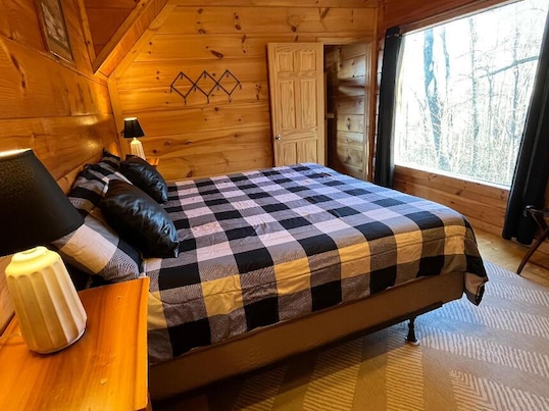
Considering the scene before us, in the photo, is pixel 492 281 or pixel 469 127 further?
pixel 469 127

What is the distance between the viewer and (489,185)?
297cm

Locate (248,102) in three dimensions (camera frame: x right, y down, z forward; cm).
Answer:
(-34, -131, 378)

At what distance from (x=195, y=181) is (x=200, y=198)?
0.59m

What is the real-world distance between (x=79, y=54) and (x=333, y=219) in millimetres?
2181

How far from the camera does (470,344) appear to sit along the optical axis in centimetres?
173

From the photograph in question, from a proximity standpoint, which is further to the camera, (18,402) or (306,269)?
(306,269)

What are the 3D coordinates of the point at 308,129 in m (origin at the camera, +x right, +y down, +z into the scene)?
(0.45, -1.04, 4.06)

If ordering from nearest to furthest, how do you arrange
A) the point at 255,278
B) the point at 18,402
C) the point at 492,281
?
the point at 18,402, the point at 255,278, the point at 492,281

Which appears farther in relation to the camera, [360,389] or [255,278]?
[360,389]

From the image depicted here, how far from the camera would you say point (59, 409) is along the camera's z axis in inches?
24.4

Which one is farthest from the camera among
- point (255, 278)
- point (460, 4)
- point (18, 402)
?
point (460, 4)

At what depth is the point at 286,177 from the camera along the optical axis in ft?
8.69

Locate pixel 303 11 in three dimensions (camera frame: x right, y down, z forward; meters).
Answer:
(0.35, -2.40, 3.68)

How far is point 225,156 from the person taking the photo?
3.86m

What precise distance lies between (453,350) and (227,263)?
53.8 inches

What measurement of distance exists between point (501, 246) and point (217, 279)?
2.73 metres

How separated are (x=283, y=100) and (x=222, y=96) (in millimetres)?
763

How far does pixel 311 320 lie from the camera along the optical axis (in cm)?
141

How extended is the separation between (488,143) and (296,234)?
261cm

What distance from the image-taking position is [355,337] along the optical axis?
5.05ft

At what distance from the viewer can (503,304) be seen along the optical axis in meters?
2.03

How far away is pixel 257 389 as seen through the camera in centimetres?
154
